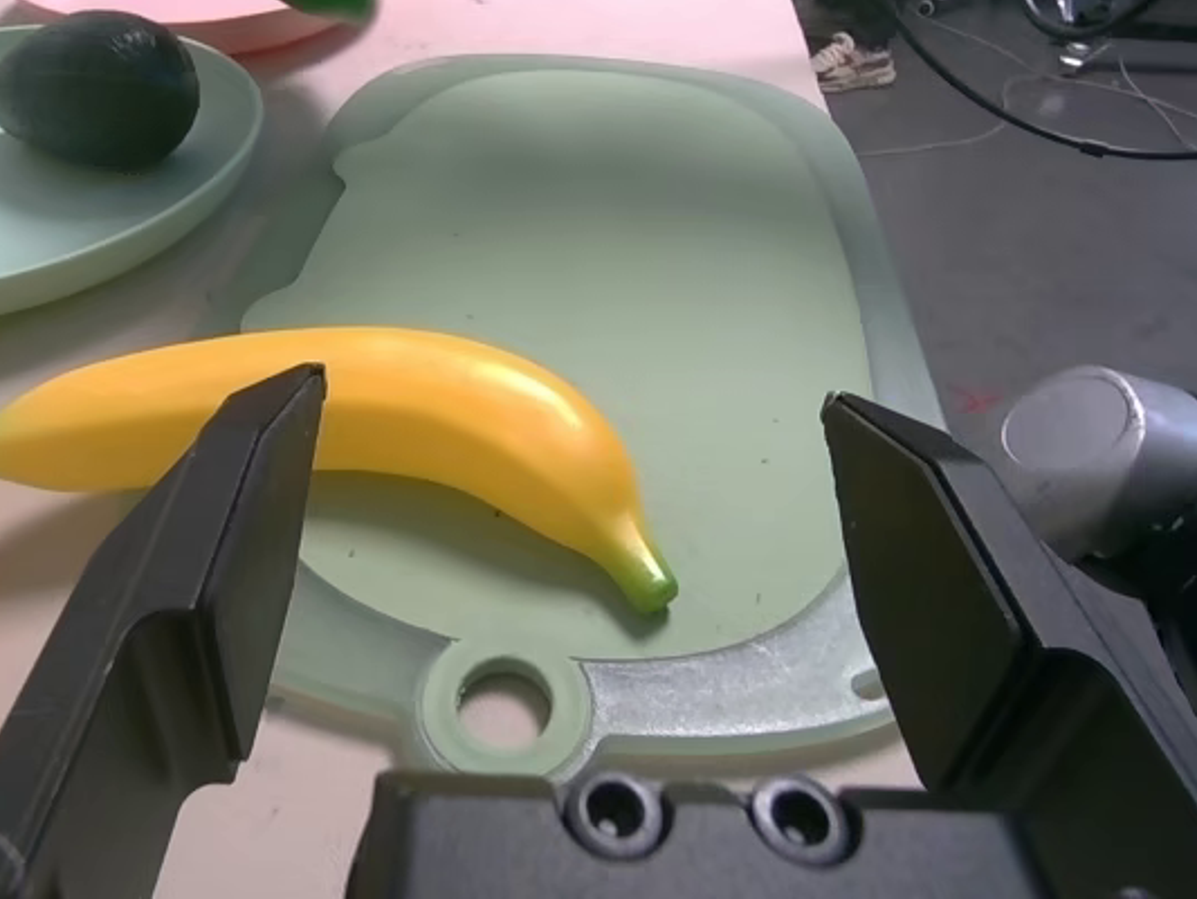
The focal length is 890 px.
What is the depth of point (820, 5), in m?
2.257
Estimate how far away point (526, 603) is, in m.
0.187
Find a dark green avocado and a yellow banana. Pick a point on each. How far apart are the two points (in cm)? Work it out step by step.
Dark green avocado: at (99, 88), depth ~ 30.0 cm
Yellow banana: at (459, 414), depth ~ 19.3 cm
Difference in the image plane ~ 16.5 cm
Depth difference = 30.0 - 19.3 = 10.7 cm
Straight-line distance = sqrt(difference in the image plane**2 + depth difference**2) = sqrt(16.5**2 + 10.7**2) = 19.7 cm
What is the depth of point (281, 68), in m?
0.403
